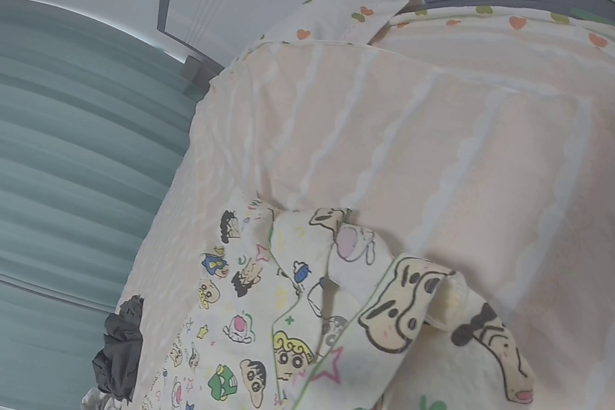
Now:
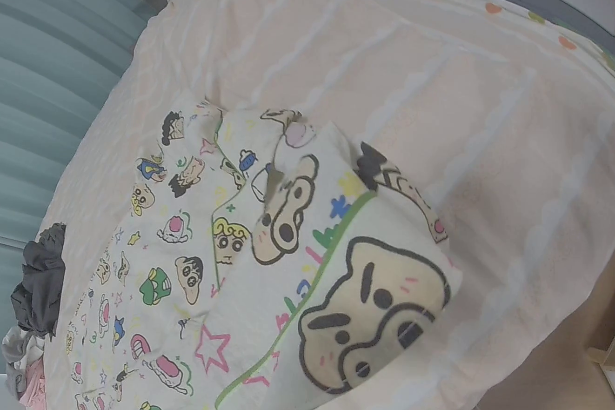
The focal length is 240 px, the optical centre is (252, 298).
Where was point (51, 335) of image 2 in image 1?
[128, 400]
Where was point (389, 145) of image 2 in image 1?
[451, 240]
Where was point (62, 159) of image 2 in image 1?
[136, 233]
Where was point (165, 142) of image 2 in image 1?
[224, 240]
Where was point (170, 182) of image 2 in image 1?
[232, 279]
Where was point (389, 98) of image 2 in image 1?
[443, 178]
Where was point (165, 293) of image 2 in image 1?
[231, 391]
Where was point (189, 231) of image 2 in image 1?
[252, 334]
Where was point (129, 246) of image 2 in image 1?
[198, 339]
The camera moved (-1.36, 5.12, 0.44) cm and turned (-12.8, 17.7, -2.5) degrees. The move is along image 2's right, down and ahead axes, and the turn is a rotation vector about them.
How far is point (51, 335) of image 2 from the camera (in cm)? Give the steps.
Match in image 1: (128, 400)
Lens distortion: too large to triangulate
Depth ≈ 57.3 cm
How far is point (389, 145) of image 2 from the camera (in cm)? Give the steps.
Match in image 1: (451, 240)
Lens distortion: too large to triangulate
Depth ≈ 15.1 cm
